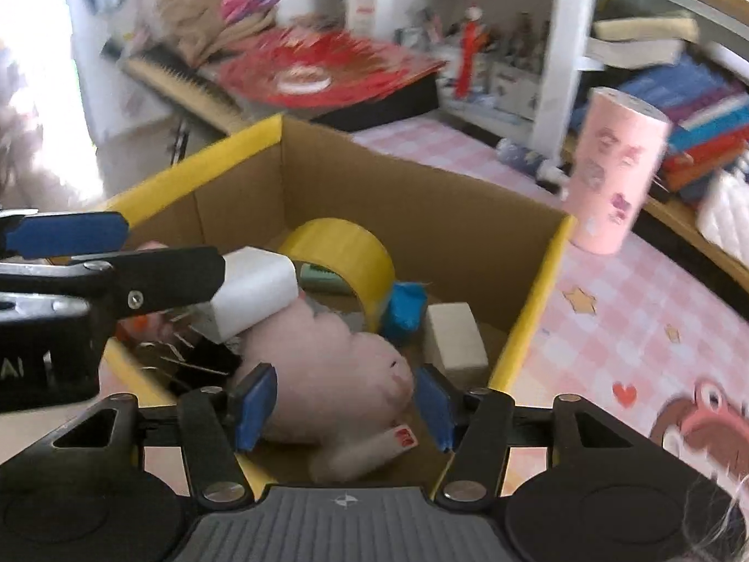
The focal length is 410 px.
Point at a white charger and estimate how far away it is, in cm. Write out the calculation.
Position in the image: (253, 291)
Edges: (193, 319), (289, 259)
Size in pixels = sqrt((289 - 193)**2 + (319 - 259)**2) = 113 px
Actual size ~ 5.6 cm
Depth = focal length * actual size / size in pixels = 410 * 5.6 / 113 = 20.3 cm
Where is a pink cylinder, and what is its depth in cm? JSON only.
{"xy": [616, 174], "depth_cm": 31.6}
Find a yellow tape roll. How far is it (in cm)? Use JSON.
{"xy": [338, 251], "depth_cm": 23.6}
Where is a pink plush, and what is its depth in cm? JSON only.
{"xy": [335, 376], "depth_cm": 20.4}
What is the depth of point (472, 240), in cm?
26.9
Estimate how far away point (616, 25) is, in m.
0.355
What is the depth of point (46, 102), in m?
1.816
